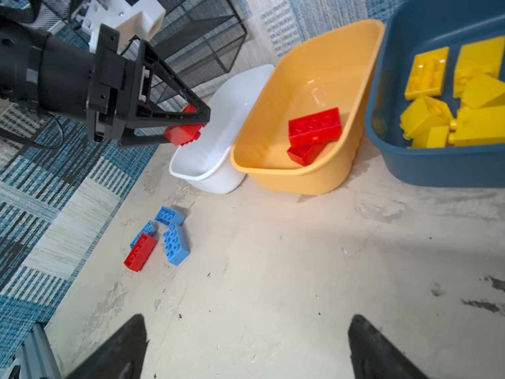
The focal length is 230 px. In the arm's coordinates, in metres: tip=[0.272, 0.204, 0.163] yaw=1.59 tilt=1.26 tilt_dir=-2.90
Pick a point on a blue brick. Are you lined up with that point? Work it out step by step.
Blue brick: at (175, 241)
Spot straight below the gripper: (346, 372)
Offset right in the image: about -0.221 m
Offset up in the image: about 0.180 m
Image right, in the arm's axes = (cos(yaw), sin(yaw)) = (cos(1.59), sin(1.59)) = (-0.019, 1.000)
Image up, in the arm's axes = (-sin(yaw), cos(yaw)) = (-1.000, -0.019)
Move = offset right * image right + offset up * image up = -0.221 * (-0.019, 1.000) + 0.180 * (-1.000, -0.019) = (-0.176, -0.224) m
Goal = tip + move = (0.272, 0.204) + (-0.176, -0.224) = (0.096, -0.020) m
Length of the move = sqrt((-0.176)^2 + (-0.224)^2) = 0.285 m
Lined up (within 0.02 m)? 0.285 >= 0.02, so no
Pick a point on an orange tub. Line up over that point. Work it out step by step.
Orange tub: at (322, 75)
Spot straight below the gripper: (346, 372)
Offset right in the image: about 0.079 m, after correcting for the viewing angle (in raw pixels, the point is left of the landing spot)
Offset up in the image: about 0.382 m
Image right, in the arm's axes = (cos(yaw), sin(yaw)) = (cos(1.59), sin(1.59)) = (-0.019, 1.000)
Image up, in the arm's axes = (-sin(yaw), cos(yaw)) = (-1.000, -0.019)
Move = offset right * image right + offset up * image up = 0.079 * (-0.019, 1.000) + 0.382 * (-1.000, -0.019) = (-0.384, 0.072) m
Goal = tip + move = (0.272, 0.204) + (-0.384, 0.072) = (-0.112, 0.276) m
Length of the move = sqrt((-0.384)^2 + 0.072^2) = 0.391 m
Lined up to begin with (within 0.02 m)? 0.391 >= 0.02, so no
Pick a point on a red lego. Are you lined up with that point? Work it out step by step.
Red lego: at (317, 127)
Spot straight below the gripper: (346, 372)
Offset right in the image: about 0.046 m, after correcting for the viewing angle (in raw pixels, the point is left of the landing spot)
Offset up in the image: about 0.227 m
Image right, in the arm's axes = (cos(yaw), sin(yaw)) = (cos(1.59), sin(1.59)) = (-0.019, 1.000)
Image up, in the arm's axes = (-sin(yaw), cos(yaw)) = (-1.000, -0.019)
Move = offset right * image right + offset up * image up = 0.046 * (-0.019, 1.000) + 0.227 * (-1.000, -0.019) = (-0.228, 0.042) m
Goal = tip + move = (0.272, 0.204) + (-0.228, 0.042) = (0.044, 0.246) m
Length of the move = sqrt((-0.228)^2 + 0.042^2) = 0.232 m
Lined up (within 0.02 m)? 0.232 >= 0.02, so no
